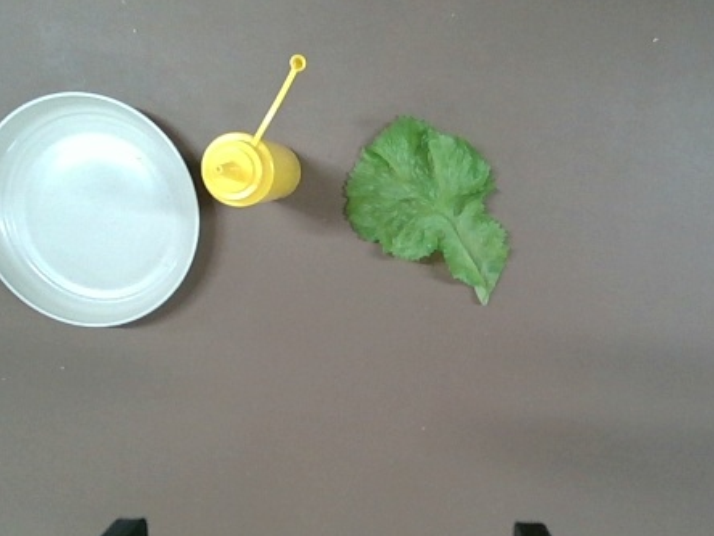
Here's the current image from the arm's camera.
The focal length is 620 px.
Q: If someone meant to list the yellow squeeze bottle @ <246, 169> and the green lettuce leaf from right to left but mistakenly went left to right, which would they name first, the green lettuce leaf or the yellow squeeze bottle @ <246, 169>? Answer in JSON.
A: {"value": "the yellow squeeze bottle"}
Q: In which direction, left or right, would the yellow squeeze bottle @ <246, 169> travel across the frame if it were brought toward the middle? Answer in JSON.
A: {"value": "right"}
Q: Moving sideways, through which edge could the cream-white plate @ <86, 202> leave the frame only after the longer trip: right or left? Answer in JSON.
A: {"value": "right"}
